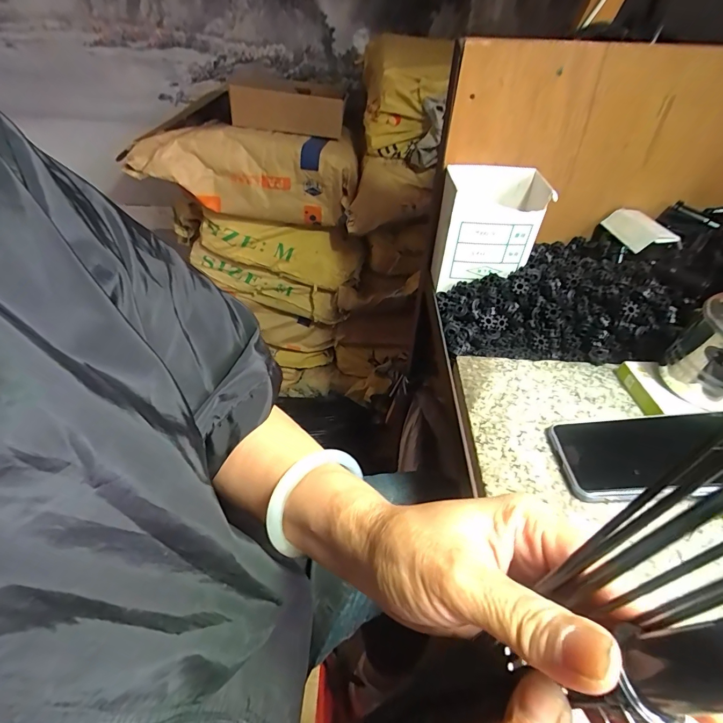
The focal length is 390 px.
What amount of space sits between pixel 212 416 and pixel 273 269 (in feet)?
2.962

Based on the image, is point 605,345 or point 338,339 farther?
point 338,339

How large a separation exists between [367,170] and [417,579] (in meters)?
1.027

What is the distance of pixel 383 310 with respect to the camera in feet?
3.896

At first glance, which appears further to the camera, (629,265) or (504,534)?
(629,265)

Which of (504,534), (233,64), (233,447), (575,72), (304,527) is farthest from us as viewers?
(233,64)

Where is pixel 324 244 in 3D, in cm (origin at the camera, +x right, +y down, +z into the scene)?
(-10.0, -31.9, 106.4)

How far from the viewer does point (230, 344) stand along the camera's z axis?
11.94 inches

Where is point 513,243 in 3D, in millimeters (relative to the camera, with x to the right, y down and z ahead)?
(197, -153, 507)

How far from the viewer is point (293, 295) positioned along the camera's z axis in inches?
46.33

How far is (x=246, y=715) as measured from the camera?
26.3 cm

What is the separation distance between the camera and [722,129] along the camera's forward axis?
487mm

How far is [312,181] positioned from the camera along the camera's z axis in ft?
3.082

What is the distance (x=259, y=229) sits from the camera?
1.046 metres

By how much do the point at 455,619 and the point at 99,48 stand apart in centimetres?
174.9

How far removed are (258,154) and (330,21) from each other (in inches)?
22.58

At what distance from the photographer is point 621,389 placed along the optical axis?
1.344 feet

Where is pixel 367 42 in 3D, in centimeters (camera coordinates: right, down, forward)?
(1.8, -94.1, 115.5)

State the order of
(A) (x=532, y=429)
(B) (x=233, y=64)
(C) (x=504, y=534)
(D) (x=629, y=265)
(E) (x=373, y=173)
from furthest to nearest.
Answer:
(B) (x=233, y=64)
(E) (x=373, y=173)
(D) (x=629, y=265)
(A) (x=532, y=429)
(C) (x=504, y=534)

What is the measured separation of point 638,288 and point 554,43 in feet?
0.942

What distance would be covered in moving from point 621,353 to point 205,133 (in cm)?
98.3

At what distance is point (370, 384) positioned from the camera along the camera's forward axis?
1.335 meters
